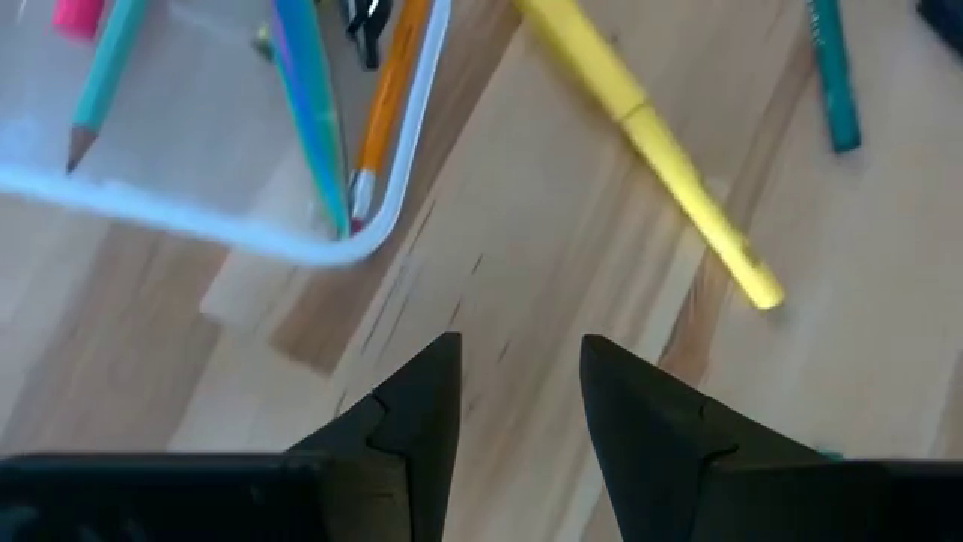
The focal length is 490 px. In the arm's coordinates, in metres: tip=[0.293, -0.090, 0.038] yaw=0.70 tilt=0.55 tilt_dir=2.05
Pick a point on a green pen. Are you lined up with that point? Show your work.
Green pen: pixel (840, 121)
Where the gripper would land: (502, 361)
Error right in the image: about 0.114 m
Error up in the image: about 0.079 m
Image right, in the arm's axes = (cos(yaw), sin(yaw)) = (cos(0.70), sin(0.70)) = (0.765, 0.644)
Image up, in the arm's axes = (-sin(yaw), cos(yaw)) = (-0.644, 0.765)
Move = error right * image right + error up * image up = 0.114 * (0.765, 0.644) + 0.079 * (-0.644, 0.765) = (0.036, 0.134) m
Goal = tip + move = (0.293, -0.090) + (0.036, 0.134) = (0.329, 0.044) m
Length of the move = sqrt(0.036^2 + 0.134^2) = 0.139 m
Lined up (within 0.02 m)? 0.139 >= 0.02, so no
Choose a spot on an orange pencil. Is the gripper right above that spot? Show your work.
Orange pencil: pixel (396, 74)
Where the gripper would land: (502, 361)
Error right in the image: about -0.034 m
Error up in the image: about 0.087 m
Image right, in the arm's axes = (cos(yaw), sin(yaw)) = (cos(0.70), sin(0.70)) = (0.765, 0.644)
Image up, in the arm's axes = (-sin(yaw), cos(yaw)) = (-0.644, 0.765)
Move = error right * image right + error up * image up = -0.034 * (0.765, 0.644) + 0.087 * (-0.644, 0.765) = (-0.082, 0.045) m
Goal = tip + move = (0.293, -0.090) + (-0.082, 0.045) = (0.211, -0.045) m
Length of the move = sqrt((-0.082)^2 + 0.045^2) = 0.094 m
Lined up (within 0.02 m)? 0.094 >= 0.02, so no
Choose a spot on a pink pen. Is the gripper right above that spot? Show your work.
Pink pen: pixel (82, 24)
Where the gripper would land: (502, 361)
Error right in the image: about -0.122 m
Error up in the image: about 0.094 m
Image right, in the arm's axes = (cos(yaw), sin(yaw)) = (cos(0.70), sin(0.70)) = (0.765, 0.644)
Image up, in the arm's axes = (-sin(yaw), cos(yaw)) = (-0.644, 0.765)
Move = error right * image right + error up * image up = -0.122 * (0.765, 0.644) + 0.094 * (-0.644, 0.765) = (-0.154, -0.007) m
Goal = tip + move = (0.293, -0.090) + (-0.154, -0.007) = (0.139, -0.097) m
Length of the move = sqrt((-0.154)^2 + (-0.007)^2) = 0.154 m
Lined up (within 0.02 m)? 0.154 >= 0.02, so no
